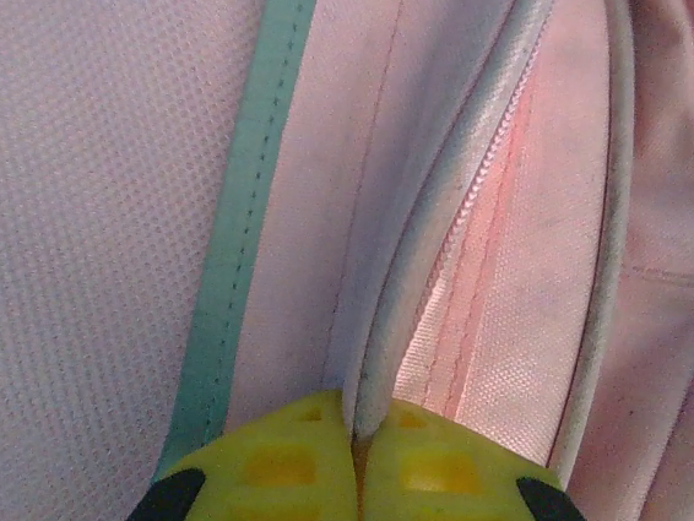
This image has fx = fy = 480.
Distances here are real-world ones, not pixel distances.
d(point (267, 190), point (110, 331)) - 0.04m
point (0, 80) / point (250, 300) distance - 0.06m
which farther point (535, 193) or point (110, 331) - Point (535, 193)
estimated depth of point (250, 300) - 0.09m
